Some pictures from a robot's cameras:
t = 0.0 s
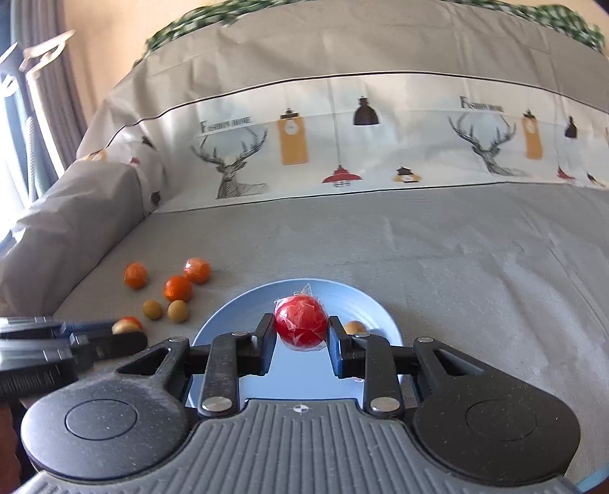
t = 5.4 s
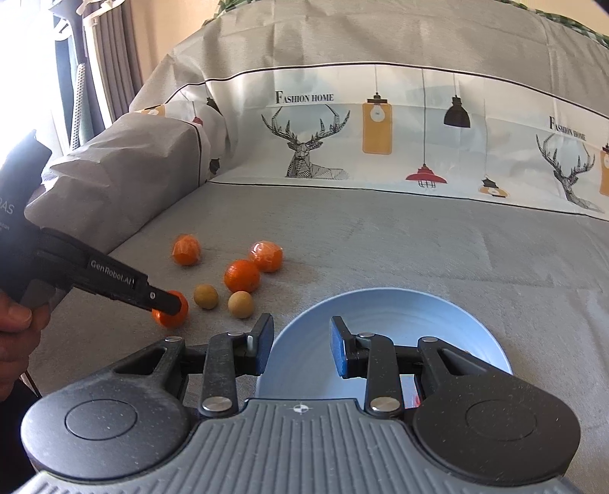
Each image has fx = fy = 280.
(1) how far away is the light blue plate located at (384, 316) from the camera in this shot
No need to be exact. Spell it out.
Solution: twenty-five centimetres
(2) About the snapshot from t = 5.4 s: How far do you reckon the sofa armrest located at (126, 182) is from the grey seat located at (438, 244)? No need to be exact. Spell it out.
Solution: forty-five centimetres
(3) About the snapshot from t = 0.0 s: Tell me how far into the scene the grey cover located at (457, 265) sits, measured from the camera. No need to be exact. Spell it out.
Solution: thirty-three centimetres
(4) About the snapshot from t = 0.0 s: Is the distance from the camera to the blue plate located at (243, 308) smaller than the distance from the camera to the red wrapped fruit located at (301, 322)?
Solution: nope
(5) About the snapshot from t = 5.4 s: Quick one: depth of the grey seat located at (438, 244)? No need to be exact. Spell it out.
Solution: thirty-four centimetres
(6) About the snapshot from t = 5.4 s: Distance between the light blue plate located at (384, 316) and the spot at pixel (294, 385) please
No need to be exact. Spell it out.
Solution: ten centimetres
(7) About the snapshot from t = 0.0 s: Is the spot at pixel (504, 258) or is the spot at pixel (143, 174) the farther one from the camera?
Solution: the spot at pixel (143, 174)
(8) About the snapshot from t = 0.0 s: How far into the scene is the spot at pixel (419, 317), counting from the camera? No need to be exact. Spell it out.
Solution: twenty-eight centimetres
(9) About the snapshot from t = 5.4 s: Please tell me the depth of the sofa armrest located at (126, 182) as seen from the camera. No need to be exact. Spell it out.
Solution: thirty-six centimetres
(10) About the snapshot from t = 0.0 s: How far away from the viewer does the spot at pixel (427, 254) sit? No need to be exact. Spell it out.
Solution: thirty-five centimetres
